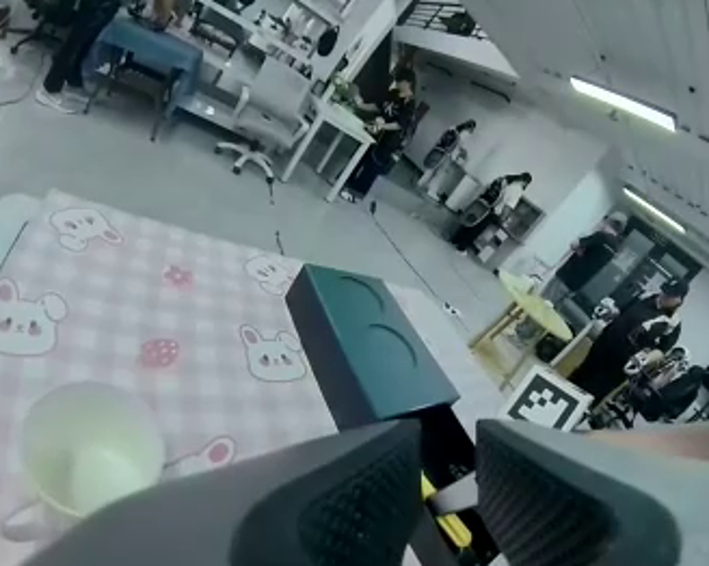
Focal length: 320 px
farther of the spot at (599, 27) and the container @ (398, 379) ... The spot at (599, 27)
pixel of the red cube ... Red cube not visible
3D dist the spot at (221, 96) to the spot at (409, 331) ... 3.49 m
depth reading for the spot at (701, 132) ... 1.70 m
